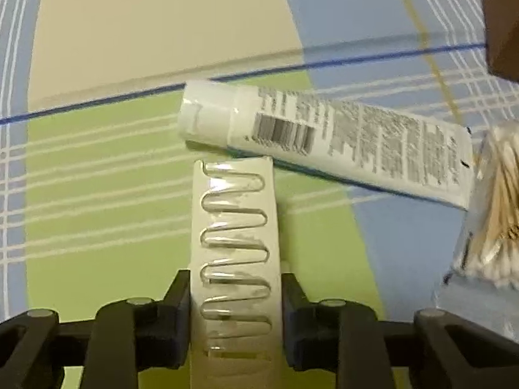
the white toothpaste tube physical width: 3.3cm.
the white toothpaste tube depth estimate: 19.0cm.
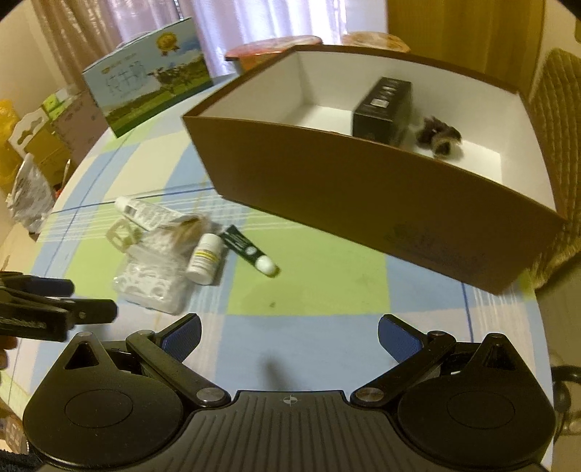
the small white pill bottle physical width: 2.8cm.
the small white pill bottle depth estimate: 24.7cm.
